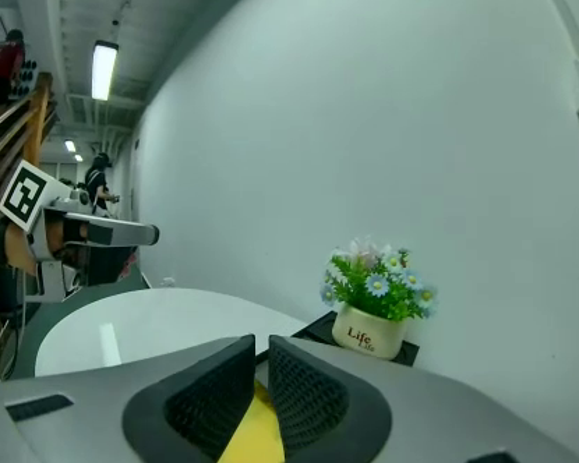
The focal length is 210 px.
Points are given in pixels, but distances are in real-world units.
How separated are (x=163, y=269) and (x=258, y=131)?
1.428 meters

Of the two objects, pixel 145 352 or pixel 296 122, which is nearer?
pixel 145 352

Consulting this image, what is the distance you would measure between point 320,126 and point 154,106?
2.283m

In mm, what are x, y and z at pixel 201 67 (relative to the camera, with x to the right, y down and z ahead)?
(-503, -1001, 1030)

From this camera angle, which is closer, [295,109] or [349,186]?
[349,186]

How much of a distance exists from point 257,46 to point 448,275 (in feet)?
3.213

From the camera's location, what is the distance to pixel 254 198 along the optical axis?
2.366ft

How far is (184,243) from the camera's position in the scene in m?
1.185

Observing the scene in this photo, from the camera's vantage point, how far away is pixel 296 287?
0.605 meters

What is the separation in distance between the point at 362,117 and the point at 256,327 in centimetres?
57.8

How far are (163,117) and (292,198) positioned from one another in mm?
1696

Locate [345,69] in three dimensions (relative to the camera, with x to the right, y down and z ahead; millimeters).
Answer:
(152, -418, 469)

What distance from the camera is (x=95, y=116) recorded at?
97.87 inches

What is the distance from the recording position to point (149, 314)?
0.454m

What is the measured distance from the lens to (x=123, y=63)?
5.389 ft

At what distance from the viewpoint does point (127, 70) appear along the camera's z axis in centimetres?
179.3

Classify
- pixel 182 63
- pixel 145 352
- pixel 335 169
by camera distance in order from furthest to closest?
pixel 182 63 > pixel 335 169 > pixel 145 352

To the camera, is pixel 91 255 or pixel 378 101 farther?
pixel 378 101

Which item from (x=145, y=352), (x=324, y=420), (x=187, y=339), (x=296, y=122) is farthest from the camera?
(x=296, y=122)

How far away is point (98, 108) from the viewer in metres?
2.294

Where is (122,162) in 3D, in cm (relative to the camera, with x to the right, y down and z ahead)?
(-333.0, -144.4, 339.7)

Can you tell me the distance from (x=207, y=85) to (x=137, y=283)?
2.502 metres

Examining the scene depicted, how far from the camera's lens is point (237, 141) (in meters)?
0.780
